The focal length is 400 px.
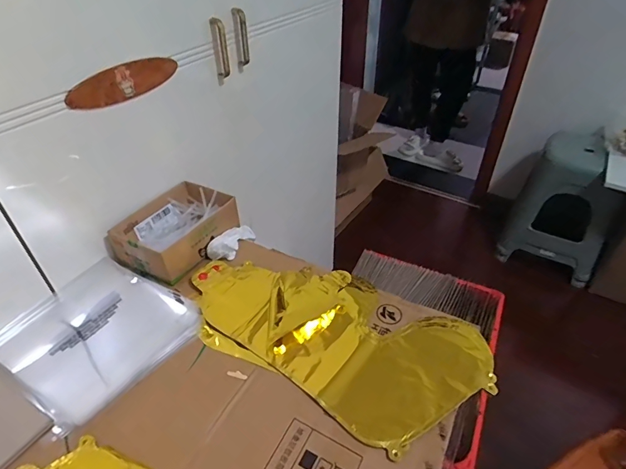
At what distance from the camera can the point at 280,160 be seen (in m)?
1.430

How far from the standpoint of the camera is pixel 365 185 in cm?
192.2

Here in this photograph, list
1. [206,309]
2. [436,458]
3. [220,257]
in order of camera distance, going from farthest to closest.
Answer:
1. [220,257]
2. [206,309]
3. [436,458]

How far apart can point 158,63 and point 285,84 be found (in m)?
0.655

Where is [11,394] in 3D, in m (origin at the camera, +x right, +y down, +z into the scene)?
(-0.390, 0.208, 0.518)

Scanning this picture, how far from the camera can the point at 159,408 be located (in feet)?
1.642

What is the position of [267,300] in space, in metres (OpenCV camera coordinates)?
(-0.069, 0.102, 0.611)

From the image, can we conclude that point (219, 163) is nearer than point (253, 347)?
No

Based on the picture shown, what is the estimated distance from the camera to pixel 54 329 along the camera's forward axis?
0.630 meters

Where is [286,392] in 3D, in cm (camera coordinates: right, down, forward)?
(-3.4, 19.9, 50.4)

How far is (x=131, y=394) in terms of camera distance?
515 mm

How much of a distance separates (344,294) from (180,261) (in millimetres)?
274

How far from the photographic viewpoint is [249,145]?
1404 millimetres

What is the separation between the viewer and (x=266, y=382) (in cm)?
51.5

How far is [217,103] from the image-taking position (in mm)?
1305

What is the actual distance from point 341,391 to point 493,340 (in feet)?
1.900

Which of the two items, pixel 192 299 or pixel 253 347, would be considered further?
pixel 192 299

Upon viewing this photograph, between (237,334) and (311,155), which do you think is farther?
(311,155)

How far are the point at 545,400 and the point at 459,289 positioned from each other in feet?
4.798

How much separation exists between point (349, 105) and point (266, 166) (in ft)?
1.737

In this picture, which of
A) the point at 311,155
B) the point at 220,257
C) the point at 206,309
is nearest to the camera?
the point at 206,309

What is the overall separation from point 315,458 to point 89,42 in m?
0.980

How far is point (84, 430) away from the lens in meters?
0.471
